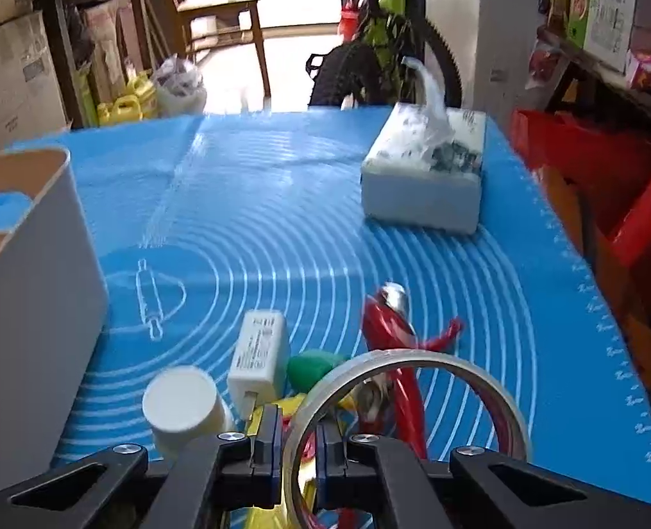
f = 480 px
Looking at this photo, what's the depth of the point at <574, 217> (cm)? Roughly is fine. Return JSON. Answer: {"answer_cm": 61}
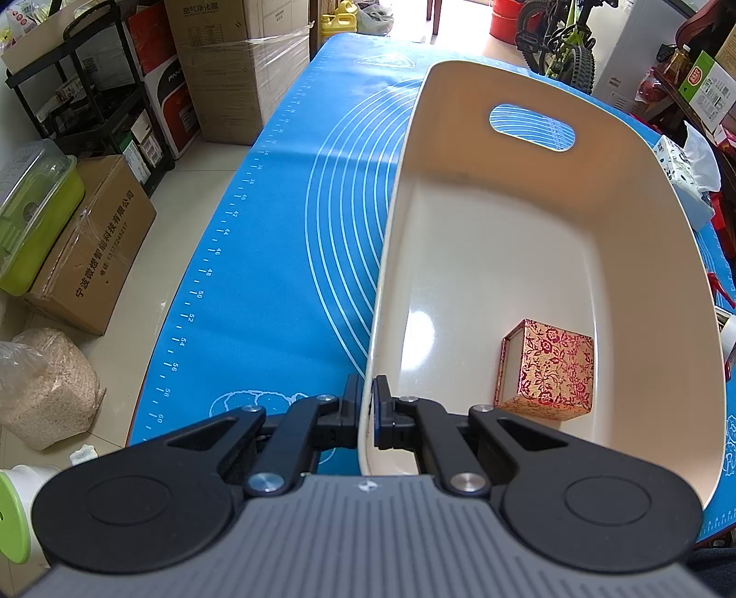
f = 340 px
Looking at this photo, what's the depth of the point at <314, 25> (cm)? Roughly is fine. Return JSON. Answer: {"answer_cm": 91}
